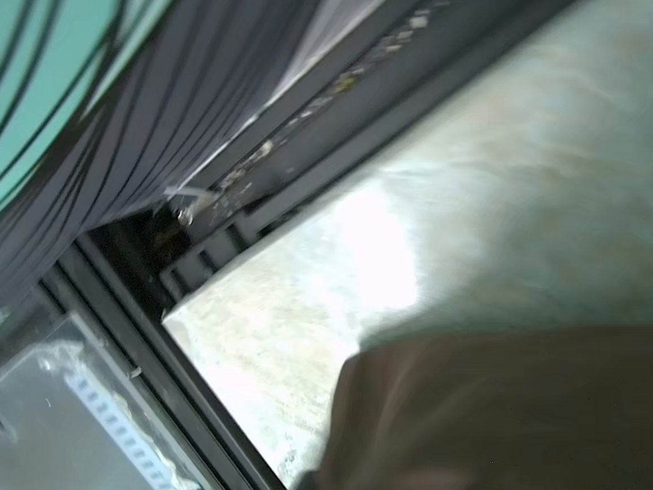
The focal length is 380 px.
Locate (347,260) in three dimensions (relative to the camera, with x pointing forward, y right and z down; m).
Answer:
(0.168, 0.010, 0.007)

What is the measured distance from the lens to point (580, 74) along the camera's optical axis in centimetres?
10.8

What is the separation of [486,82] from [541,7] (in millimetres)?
26

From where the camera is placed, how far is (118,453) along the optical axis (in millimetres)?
328

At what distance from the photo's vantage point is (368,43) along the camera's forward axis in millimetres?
182

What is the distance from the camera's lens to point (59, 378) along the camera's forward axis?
32.2 centimetres

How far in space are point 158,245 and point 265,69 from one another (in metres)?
0.150

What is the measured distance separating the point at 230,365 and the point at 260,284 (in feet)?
0.210

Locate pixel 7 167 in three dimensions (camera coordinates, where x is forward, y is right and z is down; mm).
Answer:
(139, -102, -23)

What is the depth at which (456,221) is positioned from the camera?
0.140 meters

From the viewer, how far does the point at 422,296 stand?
0.516 feet

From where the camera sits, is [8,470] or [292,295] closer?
[292,295]

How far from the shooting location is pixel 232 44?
14.5 centimetres

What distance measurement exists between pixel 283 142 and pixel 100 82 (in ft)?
0.344

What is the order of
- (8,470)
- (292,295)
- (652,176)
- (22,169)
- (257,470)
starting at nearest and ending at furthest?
(652,176) < (22,169) < (292,295) < (257,470) < (8,470)

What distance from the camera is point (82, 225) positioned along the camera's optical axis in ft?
0.759

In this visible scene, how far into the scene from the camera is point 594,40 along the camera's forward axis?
105 millimetres

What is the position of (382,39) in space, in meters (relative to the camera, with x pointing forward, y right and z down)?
(0.180, 0.027, -0.089)

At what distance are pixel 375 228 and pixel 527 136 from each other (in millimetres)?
64

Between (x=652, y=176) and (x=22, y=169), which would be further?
(x=22, y=169)

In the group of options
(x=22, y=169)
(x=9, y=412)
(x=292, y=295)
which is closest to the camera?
(x=22, y=169)

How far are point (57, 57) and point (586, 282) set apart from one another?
171 millimetres

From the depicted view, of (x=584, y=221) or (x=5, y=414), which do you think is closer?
(x=584, y=221)
